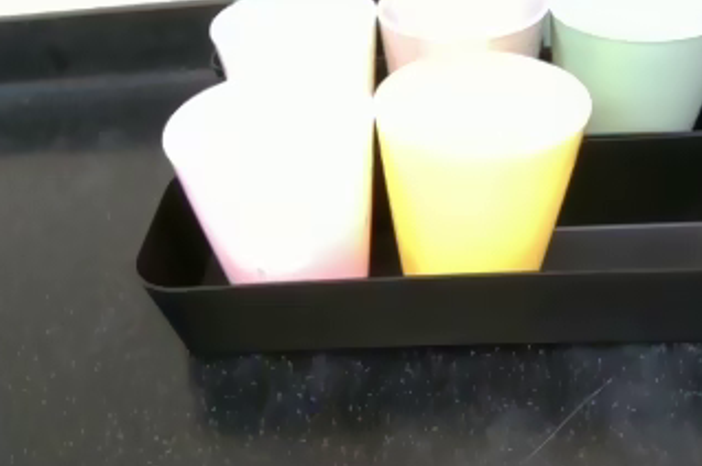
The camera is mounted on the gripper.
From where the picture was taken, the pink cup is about 236mm away.
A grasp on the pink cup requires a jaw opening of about 67mm.
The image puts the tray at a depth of 315mm.
